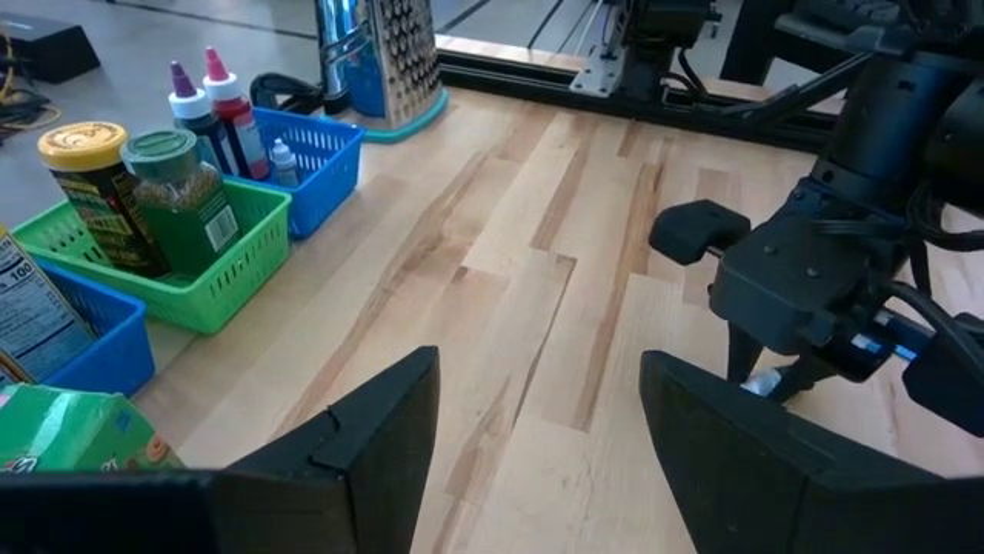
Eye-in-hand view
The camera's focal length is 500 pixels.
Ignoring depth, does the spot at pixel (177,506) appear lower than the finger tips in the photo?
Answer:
Yes.
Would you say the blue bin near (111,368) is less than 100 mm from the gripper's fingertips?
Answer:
No.
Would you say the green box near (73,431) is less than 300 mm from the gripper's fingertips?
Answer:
Yes.
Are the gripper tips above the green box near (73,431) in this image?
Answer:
Yes.
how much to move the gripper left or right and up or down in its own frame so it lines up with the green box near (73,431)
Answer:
Left: 149 mm / down: 46 mm.
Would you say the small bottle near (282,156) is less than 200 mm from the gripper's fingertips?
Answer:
No.
